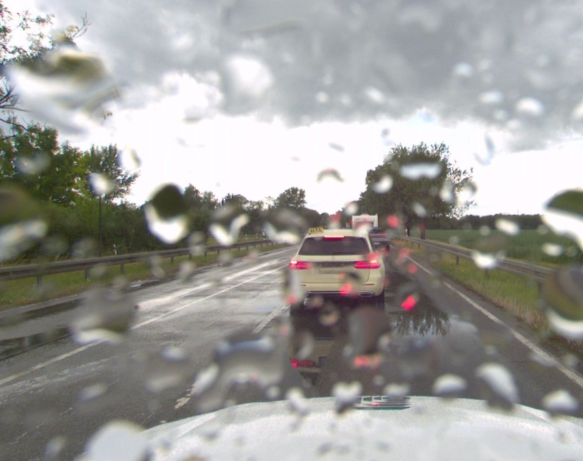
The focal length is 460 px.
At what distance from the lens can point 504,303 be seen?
25.5ft

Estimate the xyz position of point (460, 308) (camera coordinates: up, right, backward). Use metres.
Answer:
(-1.41, 3.12, -7.93)

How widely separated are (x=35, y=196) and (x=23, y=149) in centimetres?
310

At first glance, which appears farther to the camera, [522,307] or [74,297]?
[74,297]

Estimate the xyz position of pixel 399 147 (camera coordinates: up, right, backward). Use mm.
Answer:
(9411, 12675, -50797)

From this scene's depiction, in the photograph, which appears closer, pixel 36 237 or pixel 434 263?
pixel 434 263

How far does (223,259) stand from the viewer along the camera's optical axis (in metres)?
24.1

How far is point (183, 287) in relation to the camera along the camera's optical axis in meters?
13.1

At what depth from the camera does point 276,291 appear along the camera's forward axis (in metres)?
8.10

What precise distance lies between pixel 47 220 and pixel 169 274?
24.9m

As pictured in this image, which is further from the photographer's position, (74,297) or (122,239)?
(122,239)

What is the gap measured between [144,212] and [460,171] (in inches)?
1308

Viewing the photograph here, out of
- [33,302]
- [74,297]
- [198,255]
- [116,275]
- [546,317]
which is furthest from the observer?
[198,255]

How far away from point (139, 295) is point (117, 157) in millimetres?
46444

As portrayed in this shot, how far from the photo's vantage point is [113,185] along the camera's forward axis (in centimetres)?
5571

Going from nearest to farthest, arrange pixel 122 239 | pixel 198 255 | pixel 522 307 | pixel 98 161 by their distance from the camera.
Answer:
pixel 522 307 < pixel 198 255 < pixel 122 239 < pixel 98 161

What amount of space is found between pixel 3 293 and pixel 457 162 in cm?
4493

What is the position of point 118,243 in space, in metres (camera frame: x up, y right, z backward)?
(-1.07, -14.56, -43.09)

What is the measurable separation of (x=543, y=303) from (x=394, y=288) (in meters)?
2.62

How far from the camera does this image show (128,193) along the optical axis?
5493cm

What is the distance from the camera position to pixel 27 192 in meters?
33.0

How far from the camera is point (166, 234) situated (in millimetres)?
49134

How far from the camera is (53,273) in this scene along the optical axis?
1339 cm
